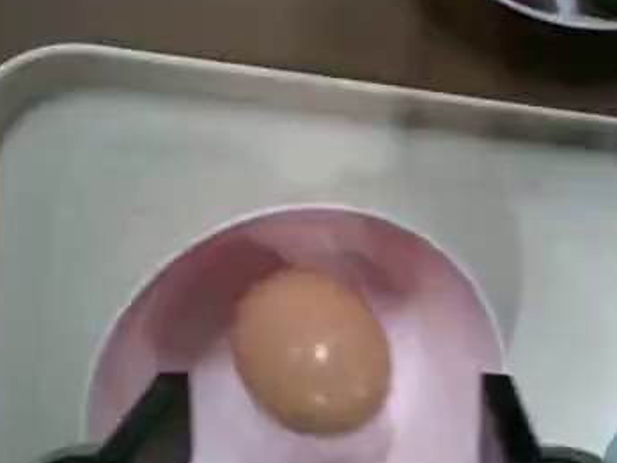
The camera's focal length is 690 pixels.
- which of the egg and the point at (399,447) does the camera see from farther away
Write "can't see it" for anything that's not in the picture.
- The point at (399,447)
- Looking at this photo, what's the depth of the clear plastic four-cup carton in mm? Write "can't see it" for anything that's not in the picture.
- can't see it
